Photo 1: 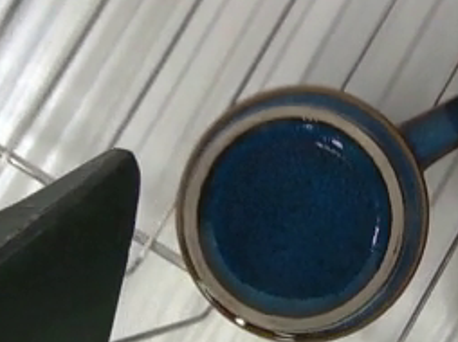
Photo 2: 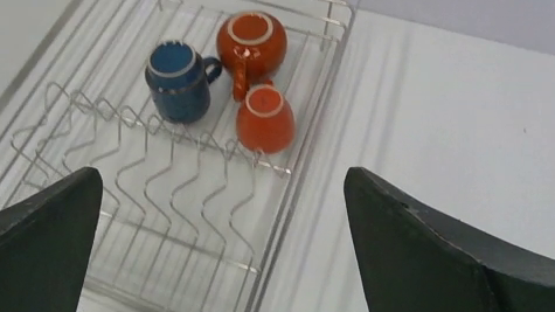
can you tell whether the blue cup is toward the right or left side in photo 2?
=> left
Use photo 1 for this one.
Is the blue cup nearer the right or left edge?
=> right
